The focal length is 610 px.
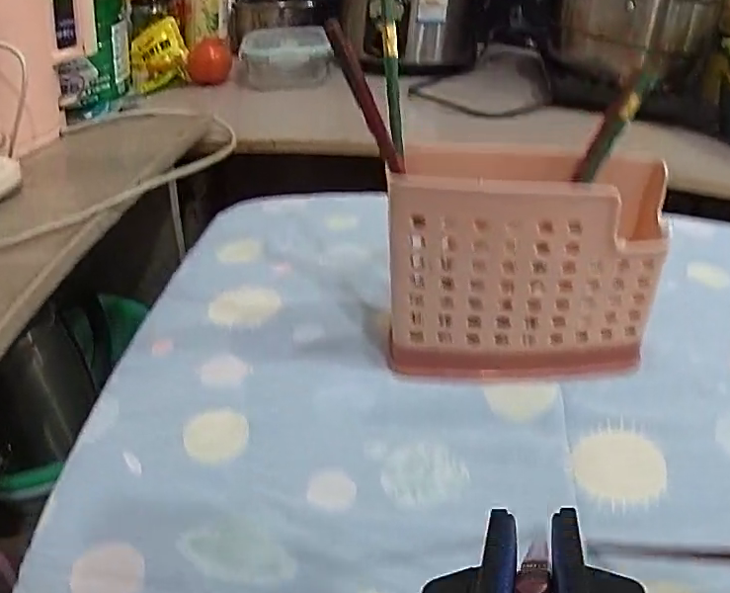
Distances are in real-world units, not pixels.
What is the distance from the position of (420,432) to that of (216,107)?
0.642m

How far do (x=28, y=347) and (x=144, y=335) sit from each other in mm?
213

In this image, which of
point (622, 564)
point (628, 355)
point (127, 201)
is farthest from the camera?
point (127, 201)

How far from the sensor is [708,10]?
0.747m

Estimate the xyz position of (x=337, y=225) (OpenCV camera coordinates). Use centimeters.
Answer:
(-2.9, -7.1, 61.4)

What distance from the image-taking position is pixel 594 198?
336 millimetres

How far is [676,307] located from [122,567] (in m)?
0.470

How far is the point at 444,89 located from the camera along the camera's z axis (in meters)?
0.902

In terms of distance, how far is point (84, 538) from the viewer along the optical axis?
31.7 centimetres

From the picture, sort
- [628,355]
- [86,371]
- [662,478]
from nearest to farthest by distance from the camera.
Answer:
[662,478] → [628,355] → [86,371]

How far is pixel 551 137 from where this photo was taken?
2.445ft

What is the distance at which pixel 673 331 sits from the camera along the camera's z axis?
447mm

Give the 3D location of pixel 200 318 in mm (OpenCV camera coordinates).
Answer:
(-138, 15, 491)

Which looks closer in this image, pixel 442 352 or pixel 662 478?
pixel 662 478

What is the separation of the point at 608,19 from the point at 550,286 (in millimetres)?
616

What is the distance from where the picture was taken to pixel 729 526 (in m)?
0.290

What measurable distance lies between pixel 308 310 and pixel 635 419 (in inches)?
10.45

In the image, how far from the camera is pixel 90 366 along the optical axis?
72.9 centimetres

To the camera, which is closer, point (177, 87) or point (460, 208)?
point (460, 208)

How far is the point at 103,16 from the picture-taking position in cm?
74.9

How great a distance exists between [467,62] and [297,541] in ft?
2.931

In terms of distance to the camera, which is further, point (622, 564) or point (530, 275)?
point (530, 275)

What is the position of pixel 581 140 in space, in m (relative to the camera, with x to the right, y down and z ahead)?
(0.271, -0.209, 0.739)
